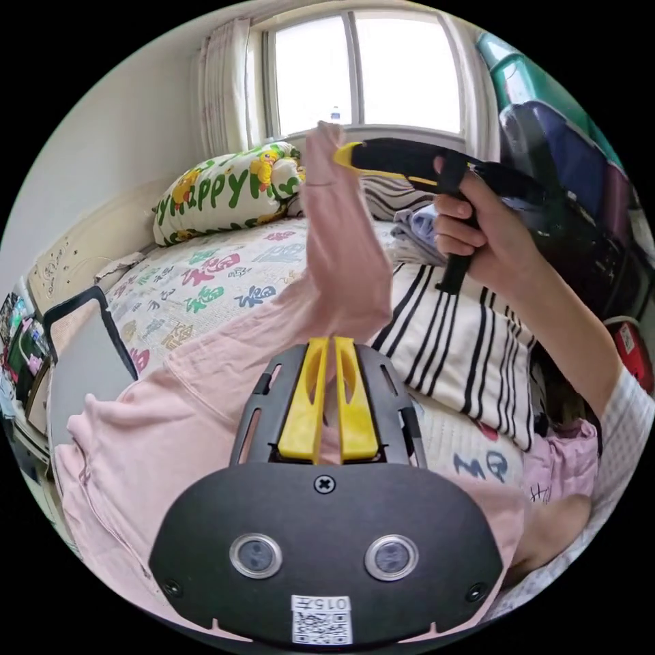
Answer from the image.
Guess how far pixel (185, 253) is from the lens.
around 81.3cm

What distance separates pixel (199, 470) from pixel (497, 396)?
around 41.7cm

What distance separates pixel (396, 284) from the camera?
around 36.5cm

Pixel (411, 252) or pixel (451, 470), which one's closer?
pixel (451, 470)

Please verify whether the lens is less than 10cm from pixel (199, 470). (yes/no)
no

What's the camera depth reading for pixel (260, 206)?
around 87.2cm

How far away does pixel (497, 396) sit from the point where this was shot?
around 21.5cm

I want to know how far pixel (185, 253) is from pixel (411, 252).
around 108.9cm

